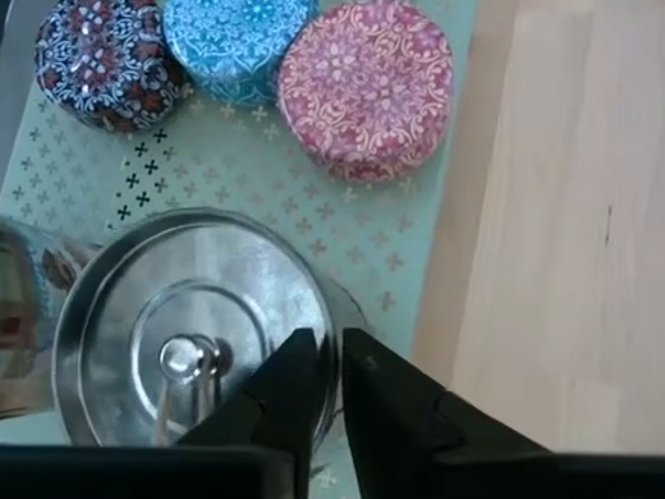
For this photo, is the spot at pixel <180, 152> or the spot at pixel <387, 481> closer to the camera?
The spot at pixel <387, 481>.
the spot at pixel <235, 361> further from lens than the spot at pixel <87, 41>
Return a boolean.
False
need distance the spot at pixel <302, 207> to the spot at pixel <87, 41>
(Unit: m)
0.115 metres.
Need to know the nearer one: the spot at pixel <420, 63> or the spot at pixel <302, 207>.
The spot at pixel <420, 63>.
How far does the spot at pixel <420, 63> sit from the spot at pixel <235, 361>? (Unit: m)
0.119 metres.
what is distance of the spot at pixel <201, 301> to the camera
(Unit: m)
0.119 metres.
